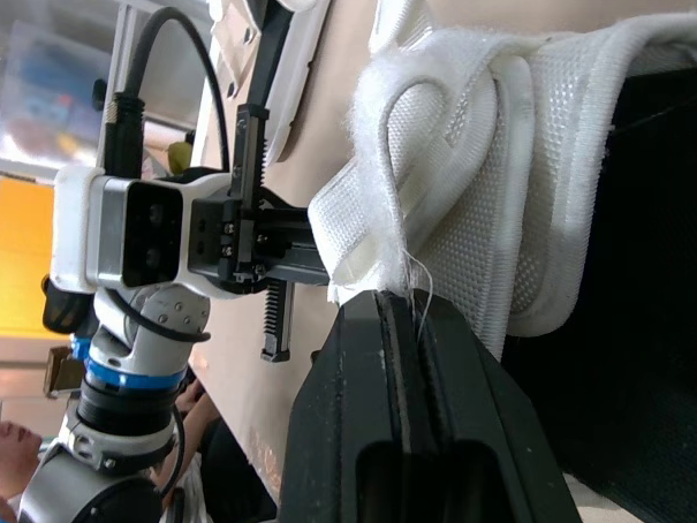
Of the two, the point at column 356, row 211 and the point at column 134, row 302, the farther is the point at column 134, row 302.
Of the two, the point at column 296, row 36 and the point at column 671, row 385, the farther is the point at column 296, row 36.
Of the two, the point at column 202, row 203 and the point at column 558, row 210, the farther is the point at column 202, row 203.
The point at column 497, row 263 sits 4 inches from the camera.
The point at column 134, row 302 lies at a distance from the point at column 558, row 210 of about 9 inches.
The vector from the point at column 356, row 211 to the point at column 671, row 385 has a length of 3 inches.
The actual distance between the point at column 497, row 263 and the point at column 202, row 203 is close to 6 inches.
